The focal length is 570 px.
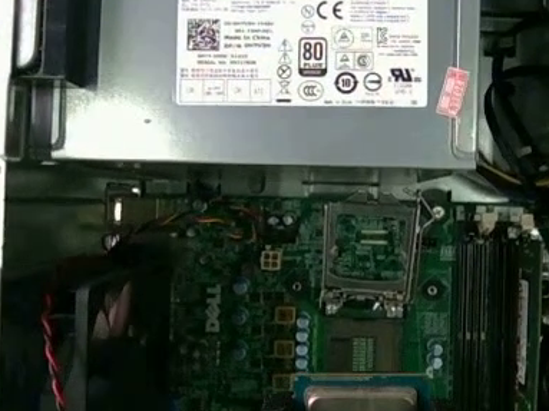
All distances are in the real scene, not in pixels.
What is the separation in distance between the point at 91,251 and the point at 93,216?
0.053ft

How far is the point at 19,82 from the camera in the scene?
17.2 centimetres

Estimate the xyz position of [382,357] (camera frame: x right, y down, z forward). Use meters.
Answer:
(0.060, 0.084, 0.310)

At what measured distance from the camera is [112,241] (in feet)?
0.918

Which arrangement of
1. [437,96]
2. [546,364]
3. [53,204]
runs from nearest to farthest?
1. [437,96]
2. [53,204]
3. [546,364]

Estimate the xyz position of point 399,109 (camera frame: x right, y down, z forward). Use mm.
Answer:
(38, -30, 171)

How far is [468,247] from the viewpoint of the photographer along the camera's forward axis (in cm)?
30.2

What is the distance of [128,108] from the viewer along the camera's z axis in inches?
7.07

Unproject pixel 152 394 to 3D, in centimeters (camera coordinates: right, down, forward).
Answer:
(-5.4, 8.5, 26.1)

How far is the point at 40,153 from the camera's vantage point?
0.592 feet

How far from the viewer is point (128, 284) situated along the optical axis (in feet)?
0.769

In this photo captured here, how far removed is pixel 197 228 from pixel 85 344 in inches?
5.73

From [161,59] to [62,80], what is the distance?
0.029m

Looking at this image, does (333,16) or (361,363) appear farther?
(361,363)

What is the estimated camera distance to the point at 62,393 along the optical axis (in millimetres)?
176

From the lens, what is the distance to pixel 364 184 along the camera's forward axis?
31.6 centimetres

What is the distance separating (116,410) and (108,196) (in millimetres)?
107

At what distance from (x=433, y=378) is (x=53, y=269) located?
20.8 centimetres

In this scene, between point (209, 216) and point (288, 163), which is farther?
point (209, 216)

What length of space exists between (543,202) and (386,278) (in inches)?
3.71

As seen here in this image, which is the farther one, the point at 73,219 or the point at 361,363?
the point at 361,363

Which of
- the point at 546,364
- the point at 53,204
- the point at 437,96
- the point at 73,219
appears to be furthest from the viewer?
the point at 546,364

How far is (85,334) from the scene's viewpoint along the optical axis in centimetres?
18.0
